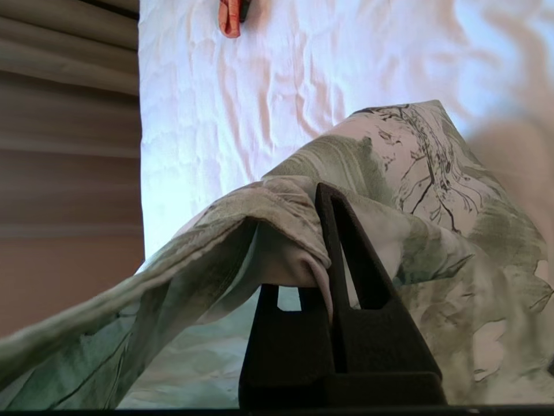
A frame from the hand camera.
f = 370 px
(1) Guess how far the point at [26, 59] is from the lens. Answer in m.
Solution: 1.181
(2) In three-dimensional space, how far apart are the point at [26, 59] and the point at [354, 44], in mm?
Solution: 1224
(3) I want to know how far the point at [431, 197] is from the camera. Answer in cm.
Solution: 19.9
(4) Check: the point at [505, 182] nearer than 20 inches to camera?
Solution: yes
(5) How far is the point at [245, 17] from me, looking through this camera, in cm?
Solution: 52.8
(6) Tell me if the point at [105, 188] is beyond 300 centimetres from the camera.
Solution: no
